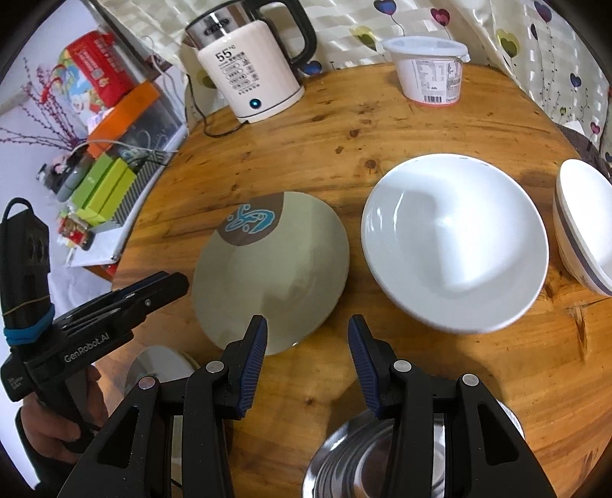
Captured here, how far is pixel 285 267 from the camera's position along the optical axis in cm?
19.4

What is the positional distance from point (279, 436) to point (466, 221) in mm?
203

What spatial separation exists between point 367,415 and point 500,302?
87 mm

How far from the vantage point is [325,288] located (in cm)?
16.7

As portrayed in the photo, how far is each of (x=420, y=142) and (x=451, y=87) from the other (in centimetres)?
11.3

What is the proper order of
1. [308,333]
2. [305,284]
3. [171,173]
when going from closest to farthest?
[308,333], [305,284], [171,173]

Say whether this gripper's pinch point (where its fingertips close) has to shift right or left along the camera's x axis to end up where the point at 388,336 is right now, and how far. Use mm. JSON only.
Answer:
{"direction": "right", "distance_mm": 56}

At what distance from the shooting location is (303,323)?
16.0 centimetres

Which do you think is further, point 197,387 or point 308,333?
point 308,333

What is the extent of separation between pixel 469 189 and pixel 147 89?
30.61 inches

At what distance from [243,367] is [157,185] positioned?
0.494m

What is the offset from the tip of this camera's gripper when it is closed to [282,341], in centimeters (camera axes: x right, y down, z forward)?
(-1.8, 2.0, 2.9)

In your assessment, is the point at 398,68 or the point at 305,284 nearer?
the point at 305,284

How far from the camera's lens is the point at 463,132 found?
199 millimetres

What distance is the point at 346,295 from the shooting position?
173 mm

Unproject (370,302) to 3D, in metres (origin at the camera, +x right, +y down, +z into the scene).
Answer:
(0.047, 0.030, 0.164)

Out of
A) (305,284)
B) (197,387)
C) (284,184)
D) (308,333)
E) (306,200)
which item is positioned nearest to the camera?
(197,387)

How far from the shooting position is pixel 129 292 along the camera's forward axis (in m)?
0.161

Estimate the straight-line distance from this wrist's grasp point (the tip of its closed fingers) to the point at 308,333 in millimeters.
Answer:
26

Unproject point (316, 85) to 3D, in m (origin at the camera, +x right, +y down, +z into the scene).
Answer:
(0.021, -0.342, 0.369)

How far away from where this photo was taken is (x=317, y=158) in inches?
10.04

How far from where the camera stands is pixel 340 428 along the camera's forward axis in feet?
0.327

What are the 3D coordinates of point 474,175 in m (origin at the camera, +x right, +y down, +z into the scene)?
(0.108, -0.054, 0.115)

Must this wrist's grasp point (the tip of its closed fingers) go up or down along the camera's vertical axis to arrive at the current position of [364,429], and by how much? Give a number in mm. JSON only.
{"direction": "down", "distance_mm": 52}

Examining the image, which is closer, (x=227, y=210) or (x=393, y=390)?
(x=393, y=390)

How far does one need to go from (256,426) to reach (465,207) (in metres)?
0.221

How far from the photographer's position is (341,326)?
0.164 meters
